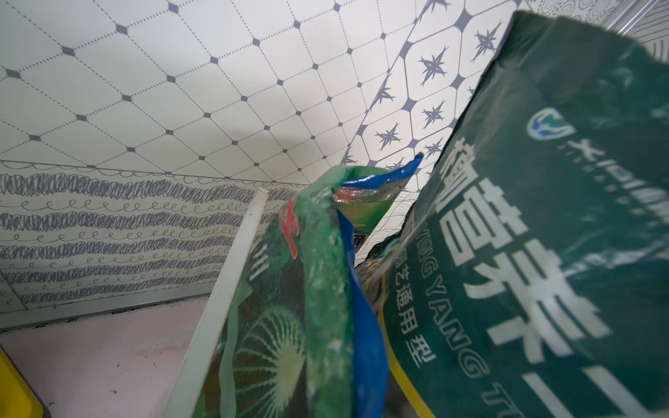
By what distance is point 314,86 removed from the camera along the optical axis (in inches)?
11.32

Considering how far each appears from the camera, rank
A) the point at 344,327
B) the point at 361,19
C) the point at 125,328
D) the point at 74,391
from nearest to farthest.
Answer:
1. the point at 344,327
2. the point at 361,19
3. the point at 74,391
4. the point at 125,328

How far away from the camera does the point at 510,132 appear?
10.8 centimetres

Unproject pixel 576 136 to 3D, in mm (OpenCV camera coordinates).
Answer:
(93, -24, 88)

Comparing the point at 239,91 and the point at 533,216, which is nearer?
the point at 533,216

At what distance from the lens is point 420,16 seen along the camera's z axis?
279mm

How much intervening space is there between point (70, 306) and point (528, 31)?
2.079ft

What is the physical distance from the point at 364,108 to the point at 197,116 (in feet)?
0.709

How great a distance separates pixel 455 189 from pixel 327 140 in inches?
10.09

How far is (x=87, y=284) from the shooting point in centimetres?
36.9

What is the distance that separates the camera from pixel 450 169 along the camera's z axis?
14.0cm

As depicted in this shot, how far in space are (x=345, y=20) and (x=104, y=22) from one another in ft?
0.695

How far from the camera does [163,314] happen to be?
1.364 ft

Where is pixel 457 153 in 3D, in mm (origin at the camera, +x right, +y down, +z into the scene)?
(77, -28, 142)

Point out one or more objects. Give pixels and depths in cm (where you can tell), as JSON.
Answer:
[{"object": "dark green bag", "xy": [543, 235], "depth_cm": 8.3}, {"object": "cactus-print fertilizer bag", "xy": [289, 308]}]

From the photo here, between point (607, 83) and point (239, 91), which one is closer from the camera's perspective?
point (607, 83)

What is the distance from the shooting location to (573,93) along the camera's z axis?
0.310 ft

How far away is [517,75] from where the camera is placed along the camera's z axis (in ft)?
0.394
